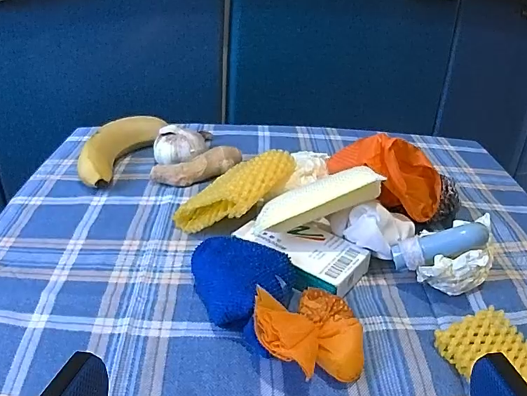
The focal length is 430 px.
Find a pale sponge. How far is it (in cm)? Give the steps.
Position in the image: (321, 197)
Edge pixels: (257, 219), (382, 181)
Size in pixels = sqrt((382 - 257)^2 + (219 - 181)^2) = 131 px
True size: about 8.8 cm
Distance = focal length * true size / size in pixels = 430 * 8.8 / 131 = 28.9 cm
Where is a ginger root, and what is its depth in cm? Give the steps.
Position in the image: (198, 166)
Edge pixels: (155, 181), (241, 154)
Size in pixels = sqrt((241 - 155)^2 + (181 - 154)^2) = 90 px
True size: about 9.0 cm
Distance = focal length * true size / size in pixels = 430 * 9.0 / 90 = 43.0 cm
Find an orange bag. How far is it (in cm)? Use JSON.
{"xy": [394, 173], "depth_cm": 30.2}
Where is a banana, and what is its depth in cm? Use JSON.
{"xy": [114, 148], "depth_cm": 42.3}
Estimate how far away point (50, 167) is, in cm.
42.1
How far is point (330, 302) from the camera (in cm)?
25.5
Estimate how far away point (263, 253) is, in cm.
27.9
